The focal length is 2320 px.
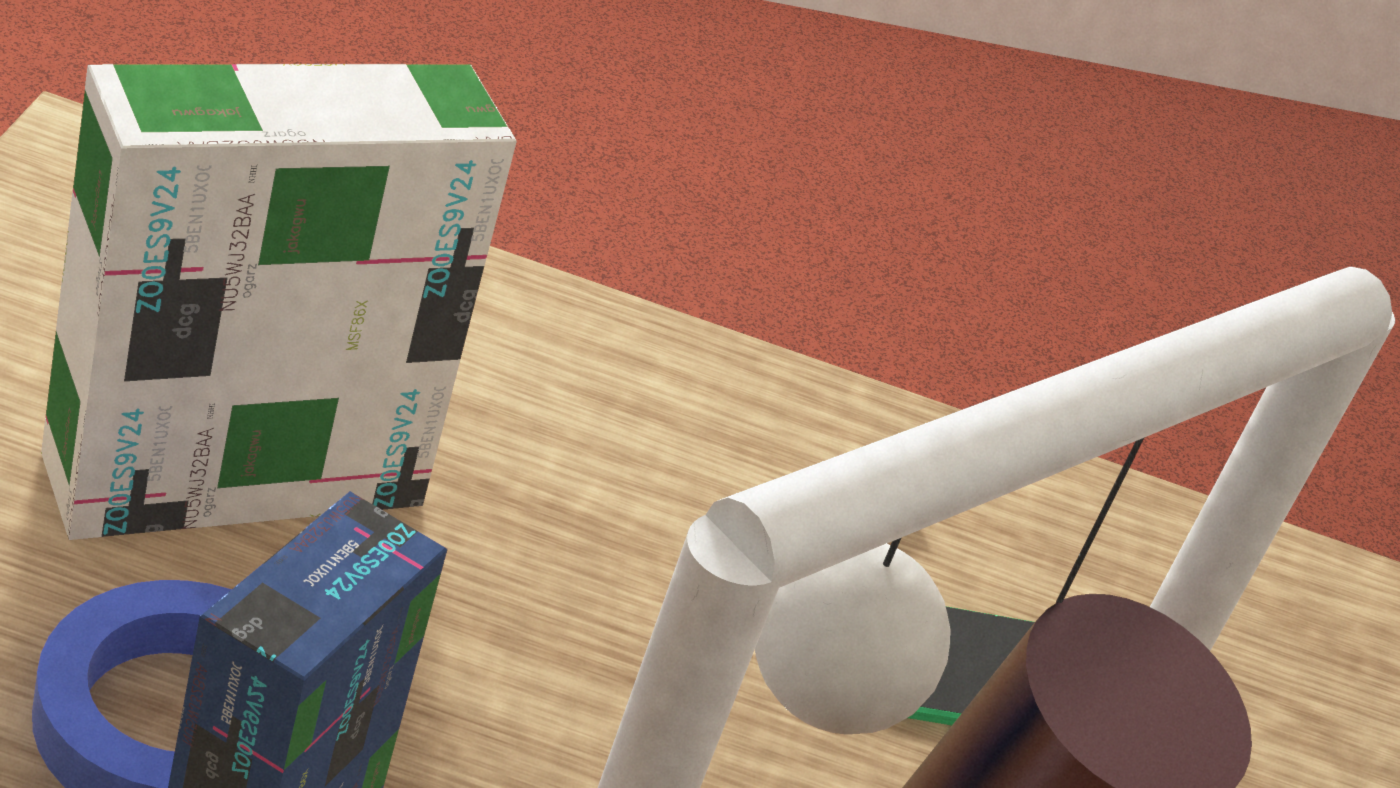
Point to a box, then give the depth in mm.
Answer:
[265,288], 956 mm

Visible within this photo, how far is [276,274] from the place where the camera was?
3.128ft

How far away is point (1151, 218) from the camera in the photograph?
124.84 inches

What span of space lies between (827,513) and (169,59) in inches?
93.94

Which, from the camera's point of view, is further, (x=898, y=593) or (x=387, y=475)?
(x=387, y=475)

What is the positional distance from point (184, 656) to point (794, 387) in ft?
1.278

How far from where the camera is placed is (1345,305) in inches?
29.19

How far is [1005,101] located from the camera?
130.74 inches

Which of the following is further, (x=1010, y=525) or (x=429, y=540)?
(x=1010, y=525)

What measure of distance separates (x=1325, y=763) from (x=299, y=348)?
20.66 inches

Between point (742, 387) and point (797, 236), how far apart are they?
1.695 meters

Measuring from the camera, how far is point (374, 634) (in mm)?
776

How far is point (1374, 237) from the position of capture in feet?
10.818

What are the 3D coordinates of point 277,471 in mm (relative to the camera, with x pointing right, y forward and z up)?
(-188, 1028, -34)

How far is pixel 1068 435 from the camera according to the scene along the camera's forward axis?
65.2 centimetres

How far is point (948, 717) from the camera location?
1.056 meters

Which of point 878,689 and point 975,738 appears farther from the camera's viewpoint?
point 975,738

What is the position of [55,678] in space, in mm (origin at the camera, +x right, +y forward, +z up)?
(-254, 912, -112)
